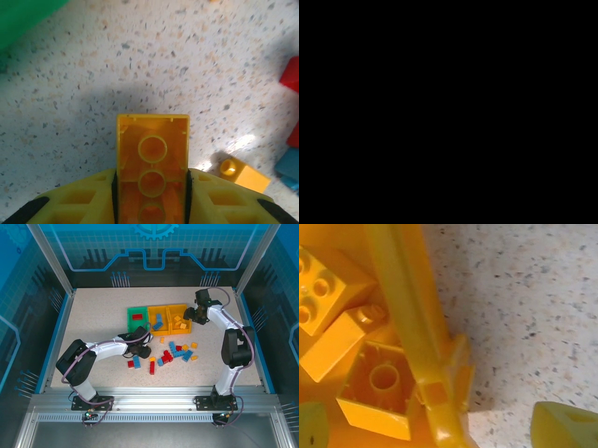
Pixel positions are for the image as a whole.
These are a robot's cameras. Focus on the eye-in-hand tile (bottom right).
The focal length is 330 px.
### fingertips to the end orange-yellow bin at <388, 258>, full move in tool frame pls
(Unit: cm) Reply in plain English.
The end effector reaches the end orange-yellow bin at <388, 258> with its fingertips after moving 1.3 centimeters to the left, 3.6 centimeters up and 3.2 centimeters forward.

